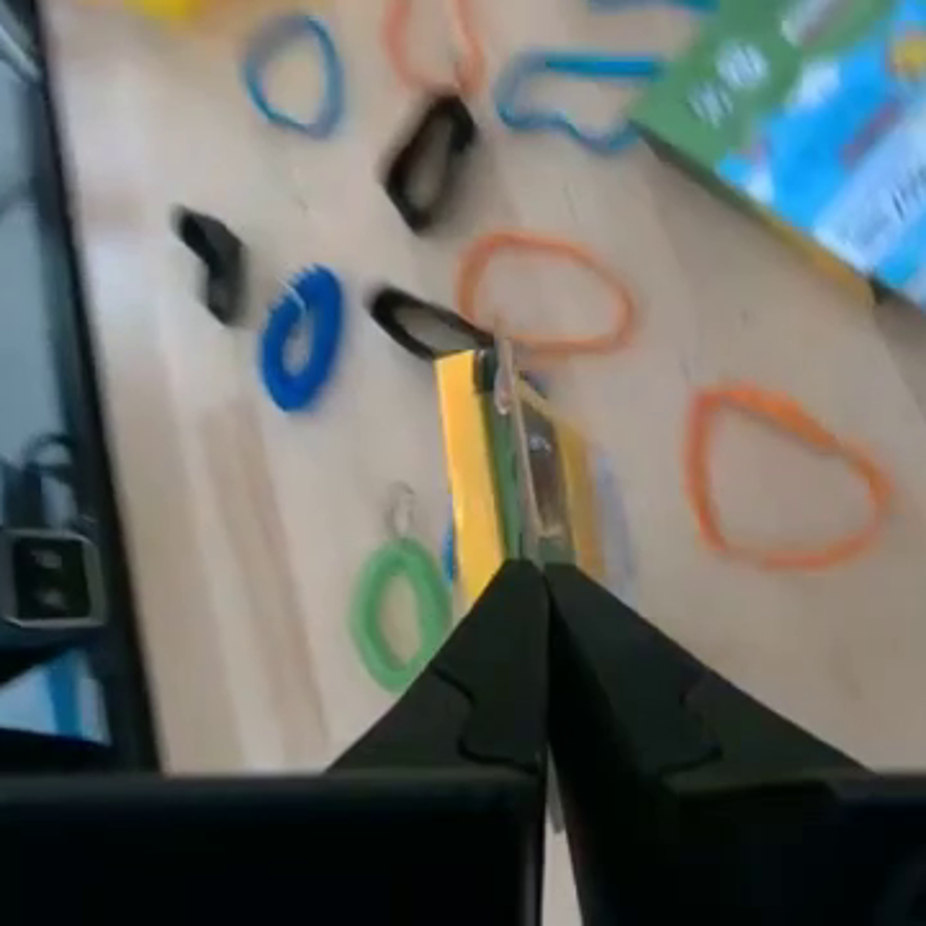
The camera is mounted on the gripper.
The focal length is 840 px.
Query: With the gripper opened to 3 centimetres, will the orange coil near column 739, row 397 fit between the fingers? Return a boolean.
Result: false
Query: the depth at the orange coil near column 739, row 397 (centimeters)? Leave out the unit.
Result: 26.9
